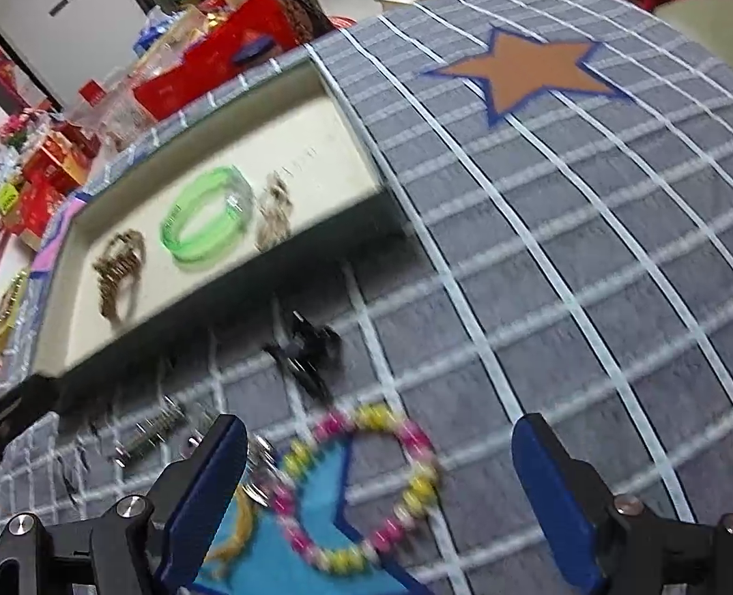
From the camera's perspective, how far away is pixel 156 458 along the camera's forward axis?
0.651ft

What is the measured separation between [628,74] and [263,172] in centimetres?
27.8

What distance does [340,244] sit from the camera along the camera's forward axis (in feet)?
0.678

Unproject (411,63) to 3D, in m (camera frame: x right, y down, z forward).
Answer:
(0.036, -0.198, 0.314)

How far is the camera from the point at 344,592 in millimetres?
133

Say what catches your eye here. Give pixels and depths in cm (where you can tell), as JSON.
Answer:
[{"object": "shallow cream tray", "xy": [335, 147], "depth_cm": 27.9}, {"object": "metal chain", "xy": [150, 437]}, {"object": "green bangle", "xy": [204, 226]}, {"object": "grey checked cloth", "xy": [627, 291], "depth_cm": 15.5}, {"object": "black clip", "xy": [307, 355], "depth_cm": 18.6}, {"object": "tan clip", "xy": [272, 218], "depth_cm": 25.2}]

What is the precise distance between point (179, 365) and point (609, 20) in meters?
0.441

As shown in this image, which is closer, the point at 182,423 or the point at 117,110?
the point at 182,423

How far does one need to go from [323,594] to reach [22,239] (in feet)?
7.930

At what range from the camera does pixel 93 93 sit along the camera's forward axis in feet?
2.415

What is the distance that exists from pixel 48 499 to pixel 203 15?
109.4 cm

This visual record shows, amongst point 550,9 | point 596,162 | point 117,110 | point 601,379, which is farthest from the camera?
point 117,110

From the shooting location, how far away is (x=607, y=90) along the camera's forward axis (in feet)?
0.731

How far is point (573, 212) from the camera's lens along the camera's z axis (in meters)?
0.185

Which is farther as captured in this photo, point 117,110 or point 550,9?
point 117,110

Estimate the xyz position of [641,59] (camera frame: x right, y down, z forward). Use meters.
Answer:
(0.206, -0.183, 0.230)

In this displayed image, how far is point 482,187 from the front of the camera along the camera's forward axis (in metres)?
0.214

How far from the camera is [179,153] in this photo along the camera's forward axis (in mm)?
342
